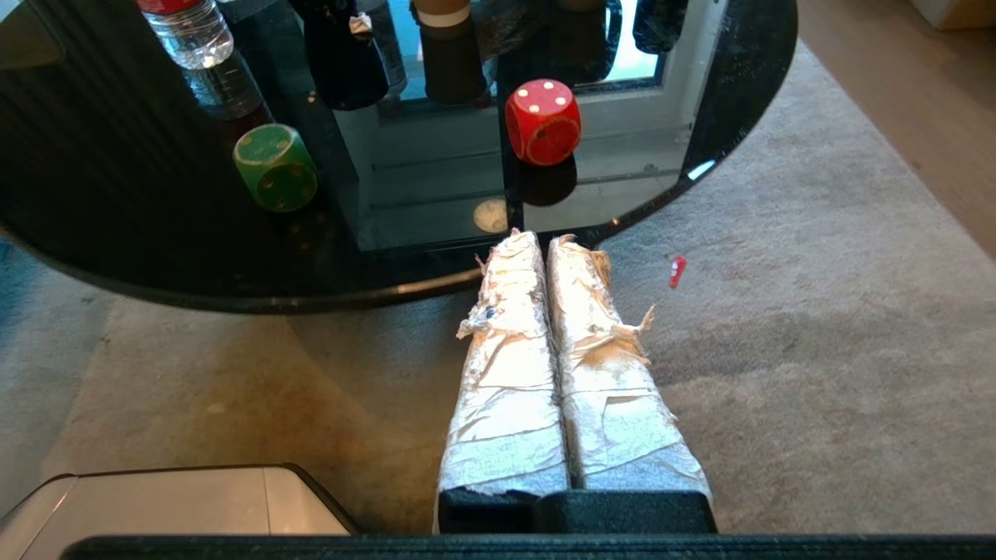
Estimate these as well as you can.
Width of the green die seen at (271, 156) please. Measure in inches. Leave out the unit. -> 2.0
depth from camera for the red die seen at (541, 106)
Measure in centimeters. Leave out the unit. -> 36.0
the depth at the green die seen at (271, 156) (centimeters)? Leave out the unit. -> 35.4
